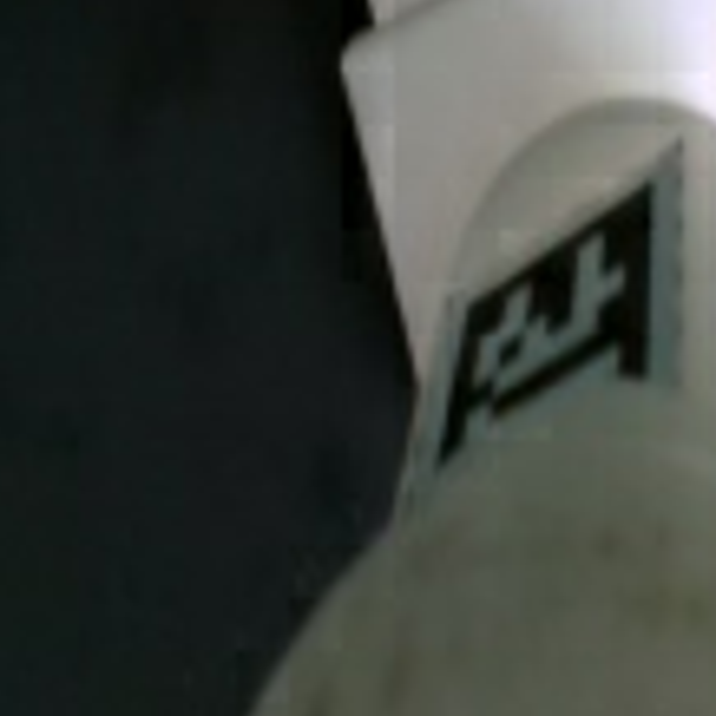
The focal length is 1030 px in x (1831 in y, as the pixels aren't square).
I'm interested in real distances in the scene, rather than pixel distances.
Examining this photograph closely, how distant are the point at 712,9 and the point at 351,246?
0.280 ft

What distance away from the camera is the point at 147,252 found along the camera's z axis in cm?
21.8

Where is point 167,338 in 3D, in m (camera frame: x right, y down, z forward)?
(-0.039, -0.002, 0.221)

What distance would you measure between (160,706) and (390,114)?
0.11 metres

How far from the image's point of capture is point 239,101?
0.21m

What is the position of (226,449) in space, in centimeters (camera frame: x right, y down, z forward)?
(-2.7, 1.1, 22.4)

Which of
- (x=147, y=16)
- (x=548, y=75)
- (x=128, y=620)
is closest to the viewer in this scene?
(x=548, y=75)

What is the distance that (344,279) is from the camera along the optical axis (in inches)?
8.47

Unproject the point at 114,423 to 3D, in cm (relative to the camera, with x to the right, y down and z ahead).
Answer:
(-5.0, 0.8, 22.6)

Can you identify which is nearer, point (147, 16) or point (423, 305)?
point (423, 305)

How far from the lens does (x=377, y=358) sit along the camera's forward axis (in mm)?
217

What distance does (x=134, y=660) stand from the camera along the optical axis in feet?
0.77

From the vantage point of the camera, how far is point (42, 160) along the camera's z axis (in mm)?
217

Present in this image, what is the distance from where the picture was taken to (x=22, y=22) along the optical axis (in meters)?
0.21

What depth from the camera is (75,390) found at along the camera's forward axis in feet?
0.74

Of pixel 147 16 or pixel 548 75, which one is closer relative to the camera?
pixel 548 75

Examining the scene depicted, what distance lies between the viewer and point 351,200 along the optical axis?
8.33 inches

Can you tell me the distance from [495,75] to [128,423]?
0.10 metres

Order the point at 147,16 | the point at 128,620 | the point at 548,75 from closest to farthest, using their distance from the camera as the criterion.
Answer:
the point at 548,75 < the point at 147,16 < the point at 128,620

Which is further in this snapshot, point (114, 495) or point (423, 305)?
point (114, 495)

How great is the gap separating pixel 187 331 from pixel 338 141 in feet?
0.13

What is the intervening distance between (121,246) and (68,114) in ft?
0.06

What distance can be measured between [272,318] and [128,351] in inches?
1.17
